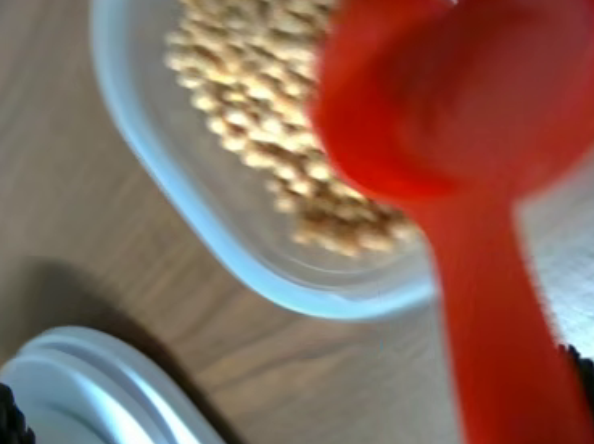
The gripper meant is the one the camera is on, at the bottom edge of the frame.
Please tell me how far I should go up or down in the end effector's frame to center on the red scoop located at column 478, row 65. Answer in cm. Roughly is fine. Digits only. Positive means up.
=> 6
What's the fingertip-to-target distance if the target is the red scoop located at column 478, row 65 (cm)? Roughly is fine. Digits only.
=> 9
